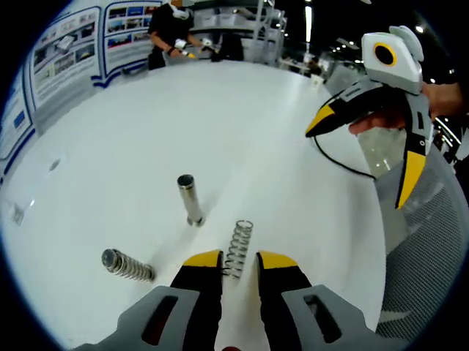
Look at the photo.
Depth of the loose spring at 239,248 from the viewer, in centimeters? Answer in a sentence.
The loose spring at 239,248 sits 12.4 cm from the camera.
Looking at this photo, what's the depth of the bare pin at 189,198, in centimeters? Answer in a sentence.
The estimated depth of the bare pin at 189,198 from the camera is 10.3 cm.
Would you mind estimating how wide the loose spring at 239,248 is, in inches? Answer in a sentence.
The span of the loose spring at 239,248 from edge to edge is 0.6 in.
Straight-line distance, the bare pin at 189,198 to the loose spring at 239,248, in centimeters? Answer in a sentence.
The straight-line distance between the bare pin at 189,198 and the loose spring at 239,248 is 6.2 cm.
